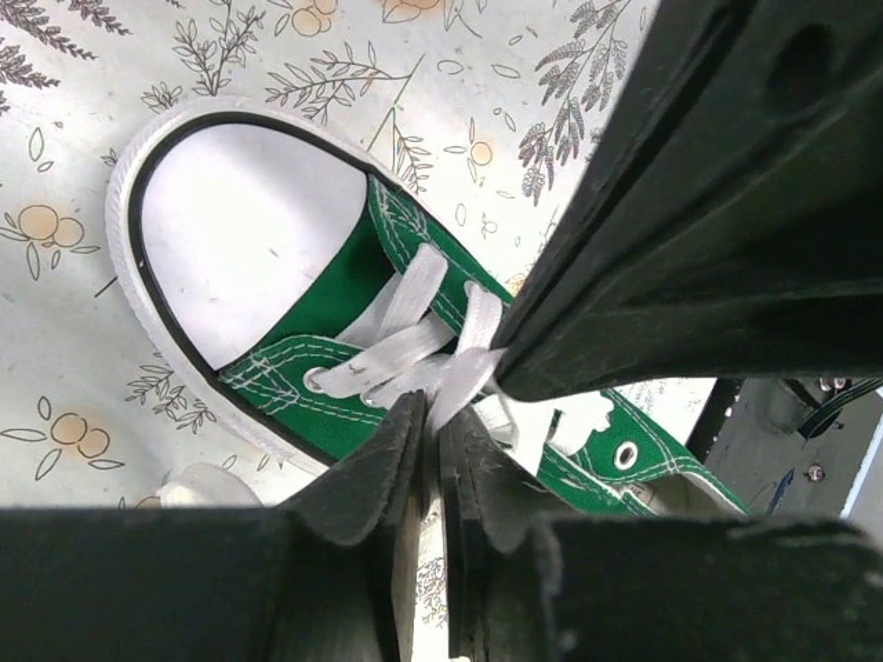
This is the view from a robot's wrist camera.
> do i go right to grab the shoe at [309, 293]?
Nope
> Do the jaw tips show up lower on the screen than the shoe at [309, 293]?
Yep
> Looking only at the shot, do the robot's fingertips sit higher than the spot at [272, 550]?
Yep
